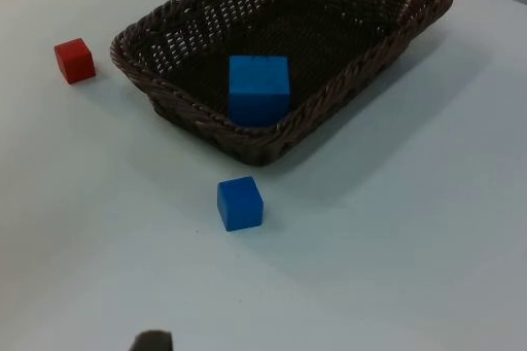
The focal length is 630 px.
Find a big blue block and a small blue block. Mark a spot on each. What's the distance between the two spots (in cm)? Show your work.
Big blue block: pixel (258, 103), depth ≈ 51.7 cm
Small blue block: pixel (238, 197), depth ≈ 48.4 cm
Offset in the image plane ≈ 8.0 cm
Depth offset = 51.7 − 48.4 = 3.3 cm
Distance = √(offset in the image plane² + depth offset²) = √(8.0² + 3.3²) = 8.7 cm
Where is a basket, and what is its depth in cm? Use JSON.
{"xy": [331, 5], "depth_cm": 67.9}
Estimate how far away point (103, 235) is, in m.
0.498
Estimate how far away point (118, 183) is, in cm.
53.5
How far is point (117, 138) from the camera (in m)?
0.574
